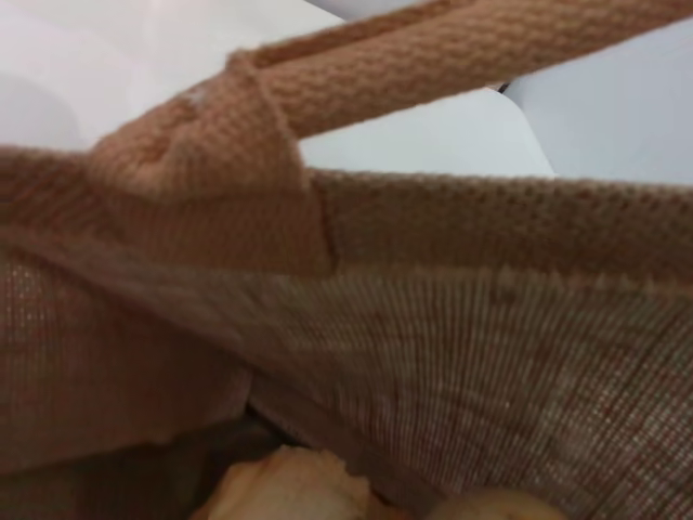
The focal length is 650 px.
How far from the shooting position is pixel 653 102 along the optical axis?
0.571m

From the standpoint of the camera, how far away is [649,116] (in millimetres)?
573

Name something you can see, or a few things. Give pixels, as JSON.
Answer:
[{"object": "handle", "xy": [326, 88]}]
